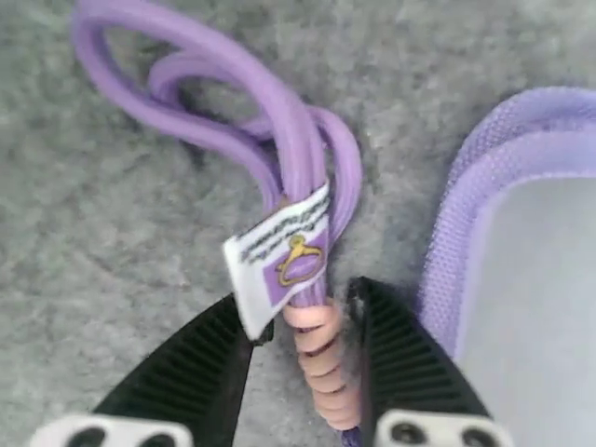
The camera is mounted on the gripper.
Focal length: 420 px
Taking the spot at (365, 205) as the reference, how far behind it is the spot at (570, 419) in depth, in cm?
3.7 cm
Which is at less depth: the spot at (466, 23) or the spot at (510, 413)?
the spot at (466, 23)
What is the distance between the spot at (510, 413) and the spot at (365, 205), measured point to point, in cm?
9.5 cm
